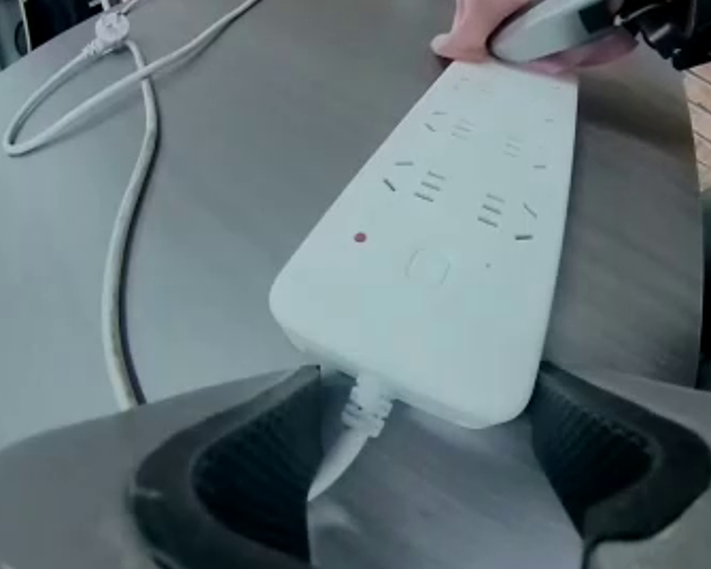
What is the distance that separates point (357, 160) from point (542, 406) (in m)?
0.142

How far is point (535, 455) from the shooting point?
0.312 feet

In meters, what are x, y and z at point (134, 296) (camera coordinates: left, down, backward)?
(0.099, 0.009, -0.139)

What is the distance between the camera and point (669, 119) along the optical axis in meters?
0.171

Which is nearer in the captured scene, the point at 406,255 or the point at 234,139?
the point at 406,255

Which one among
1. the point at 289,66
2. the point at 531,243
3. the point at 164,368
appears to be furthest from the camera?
the point at 289,66

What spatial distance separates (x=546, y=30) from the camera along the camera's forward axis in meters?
0.119

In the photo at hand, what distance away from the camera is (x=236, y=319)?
0.429 feet

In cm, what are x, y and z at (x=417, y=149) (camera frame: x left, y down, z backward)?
(-2.5, -5.7, -12.6)

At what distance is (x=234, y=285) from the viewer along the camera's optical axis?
0.451 feet

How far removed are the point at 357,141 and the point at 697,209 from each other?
22.7 cm

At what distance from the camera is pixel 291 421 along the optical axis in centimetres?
8.4

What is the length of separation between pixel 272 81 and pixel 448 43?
0.429 ft

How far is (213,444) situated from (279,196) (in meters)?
0.122

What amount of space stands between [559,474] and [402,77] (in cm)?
24.5

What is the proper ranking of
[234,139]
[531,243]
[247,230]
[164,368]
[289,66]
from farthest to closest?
[289,66] > [234,139] > [247,230] > [164,368] > [531,243]

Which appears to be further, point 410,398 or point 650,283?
point 650,283

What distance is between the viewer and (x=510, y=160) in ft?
0.394

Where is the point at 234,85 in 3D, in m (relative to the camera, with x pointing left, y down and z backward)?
(0.096, -0.141, -0.209)

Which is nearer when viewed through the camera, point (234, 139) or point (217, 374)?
point (217, 374)

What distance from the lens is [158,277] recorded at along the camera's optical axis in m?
0.142

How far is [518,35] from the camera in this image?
13.0cm

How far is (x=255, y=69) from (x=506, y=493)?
29.8cm
